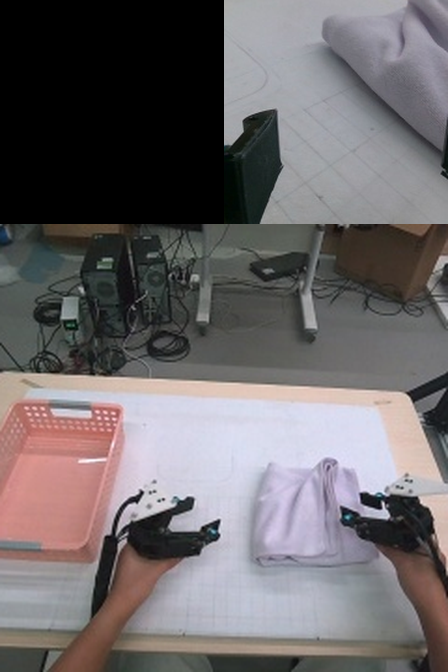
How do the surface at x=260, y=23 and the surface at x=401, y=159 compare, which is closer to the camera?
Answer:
surface at x=401, y=159
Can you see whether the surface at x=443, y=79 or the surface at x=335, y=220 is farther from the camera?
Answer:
surface at x=443, y=79
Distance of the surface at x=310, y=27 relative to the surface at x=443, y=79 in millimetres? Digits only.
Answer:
167
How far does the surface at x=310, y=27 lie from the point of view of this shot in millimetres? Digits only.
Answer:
301
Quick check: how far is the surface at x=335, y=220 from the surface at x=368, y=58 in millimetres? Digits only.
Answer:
131
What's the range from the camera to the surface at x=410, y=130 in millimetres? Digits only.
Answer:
202
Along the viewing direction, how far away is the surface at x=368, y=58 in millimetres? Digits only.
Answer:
218
